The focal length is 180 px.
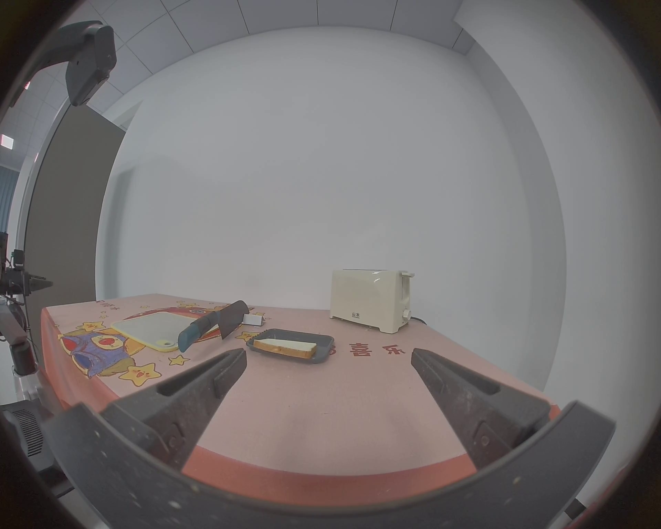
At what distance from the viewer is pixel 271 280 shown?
26.98 inches

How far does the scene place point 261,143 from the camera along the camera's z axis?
2.288 ft

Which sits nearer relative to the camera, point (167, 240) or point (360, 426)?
point (360, 426)

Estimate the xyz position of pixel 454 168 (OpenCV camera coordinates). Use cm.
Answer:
(59.8, -46.7, 69.6)

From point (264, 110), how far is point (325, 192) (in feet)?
1.892

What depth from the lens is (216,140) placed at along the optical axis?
695 millimetres

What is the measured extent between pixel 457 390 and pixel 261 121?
1.062 m

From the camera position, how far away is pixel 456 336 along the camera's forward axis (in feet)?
2.164

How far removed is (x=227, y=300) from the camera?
68.3 centimetres

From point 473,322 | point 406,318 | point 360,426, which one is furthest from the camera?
point 473,322

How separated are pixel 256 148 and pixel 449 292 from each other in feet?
3.485

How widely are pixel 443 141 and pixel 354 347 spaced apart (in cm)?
101.4

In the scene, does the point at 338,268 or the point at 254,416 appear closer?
the point at 254,416

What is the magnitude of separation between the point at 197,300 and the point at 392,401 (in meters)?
0.799

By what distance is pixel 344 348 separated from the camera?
0.342 metres

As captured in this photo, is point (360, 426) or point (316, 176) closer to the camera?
point (360, 426)

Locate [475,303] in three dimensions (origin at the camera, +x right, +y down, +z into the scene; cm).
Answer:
(66.0, 17.5, 66.7)

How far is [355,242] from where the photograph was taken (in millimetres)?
688

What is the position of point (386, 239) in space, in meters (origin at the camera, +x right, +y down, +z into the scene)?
(0.220, -0.098, 0.685)

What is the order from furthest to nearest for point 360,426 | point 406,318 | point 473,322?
1. point 473,322
2. point 406,318
3. point 360,426

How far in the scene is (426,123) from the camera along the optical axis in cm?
69.9

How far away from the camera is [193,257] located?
2.257 feet

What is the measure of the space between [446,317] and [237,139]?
1.249 metres
